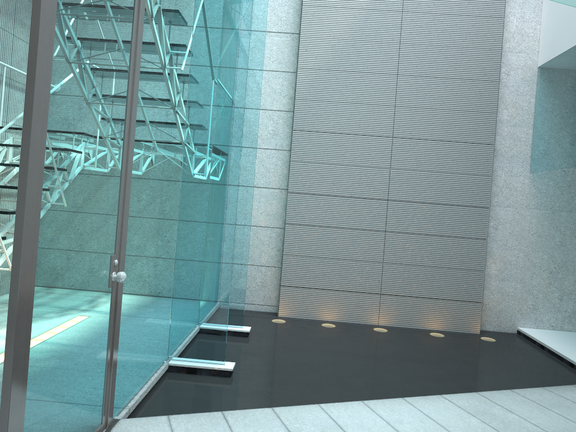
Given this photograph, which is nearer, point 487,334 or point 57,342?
point 57,342

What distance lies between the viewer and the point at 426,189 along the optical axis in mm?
4903

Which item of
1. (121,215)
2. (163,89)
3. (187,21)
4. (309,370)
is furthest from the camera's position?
(309,370)

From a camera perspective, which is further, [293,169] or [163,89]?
[293,169]

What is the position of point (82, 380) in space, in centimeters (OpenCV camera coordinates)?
(-82, 73, 199)

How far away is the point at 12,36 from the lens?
4.56 m

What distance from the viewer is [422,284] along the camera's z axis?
16.1 feet

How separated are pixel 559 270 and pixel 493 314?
797 mm

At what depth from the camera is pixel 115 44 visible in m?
2.06

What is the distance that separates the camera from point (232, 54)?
326cm

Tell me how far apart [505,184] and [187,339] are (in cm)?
355

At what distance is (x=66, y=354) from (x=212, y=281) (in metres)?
1.47

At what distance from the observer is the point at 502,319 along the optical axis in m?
5.06

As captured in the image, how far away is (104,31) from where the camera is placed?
194 centimetres

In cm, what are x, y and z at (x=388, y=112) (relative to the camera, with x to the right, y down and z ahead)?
(99, -85, 492)

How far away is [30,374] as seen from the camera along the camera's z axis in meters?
1.59

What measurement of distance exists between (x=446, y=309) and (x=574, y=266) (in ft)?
4.62

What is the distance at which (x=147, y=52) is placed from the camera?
2.43 m

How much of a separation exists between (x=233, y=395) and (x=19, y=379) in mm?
1617

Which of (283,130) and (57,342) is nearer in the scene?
(57,342)

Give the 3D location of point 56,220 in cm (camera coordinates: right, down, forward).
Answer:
(-78, 7, 168)

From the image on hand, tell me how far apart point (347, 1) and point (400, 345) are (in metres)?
3.30

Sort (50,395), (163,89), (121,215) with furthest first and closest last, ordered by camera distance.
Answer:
(163,89) → (121,215) → (50,395)
